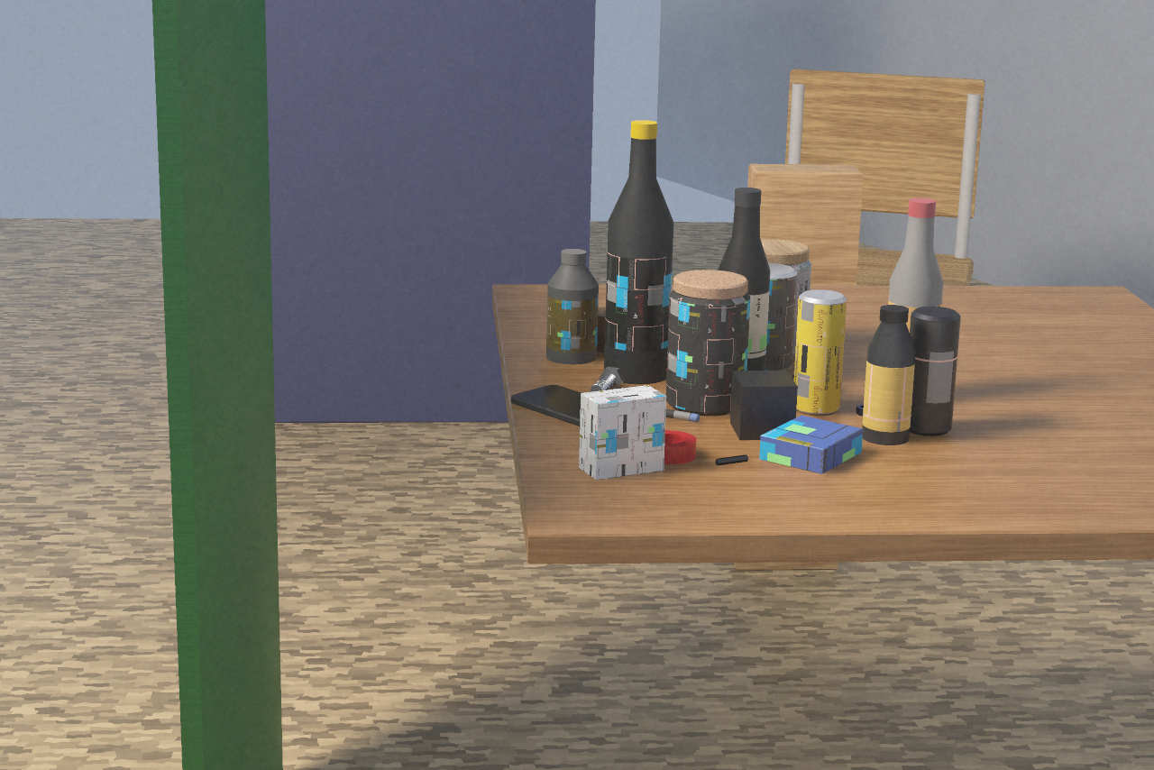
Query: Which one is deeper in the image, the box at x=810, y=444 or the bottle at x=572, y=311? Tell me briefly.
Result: The bottle is deeper.
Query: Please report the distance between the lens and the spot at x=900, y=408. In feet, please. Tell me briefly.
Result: Looks like 6.9 feet.
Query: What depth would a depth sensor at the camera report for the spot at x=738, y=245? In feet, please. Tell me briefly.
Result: 7.4 feet from the camera.
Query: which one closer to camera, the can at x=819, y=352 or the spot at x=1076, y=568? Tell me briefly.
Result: The can at x=819, y=352 is nearer the lens.
